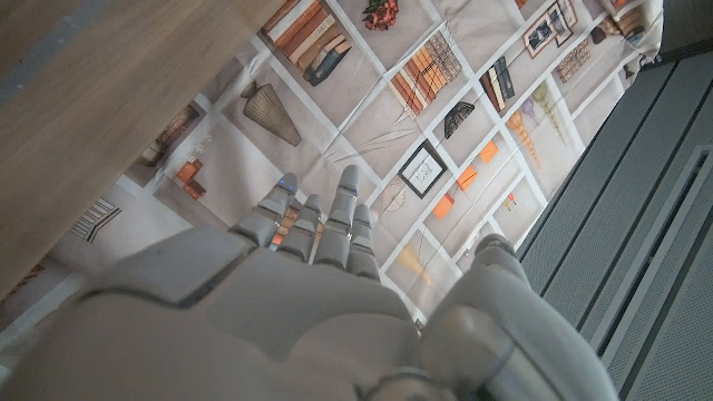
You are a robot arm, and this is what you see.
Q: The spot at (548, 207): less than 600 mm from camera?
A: no
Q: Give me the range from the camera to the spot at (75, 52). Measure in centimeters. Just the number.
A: 21.4
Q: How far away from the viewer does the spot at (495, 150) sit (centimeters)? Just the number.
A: 69.4
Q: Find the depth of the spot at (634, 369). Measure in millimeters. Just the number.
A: 903
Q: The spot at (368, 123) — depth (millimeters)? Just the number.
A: 574
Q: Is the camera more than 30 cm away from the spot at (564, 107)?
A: yes
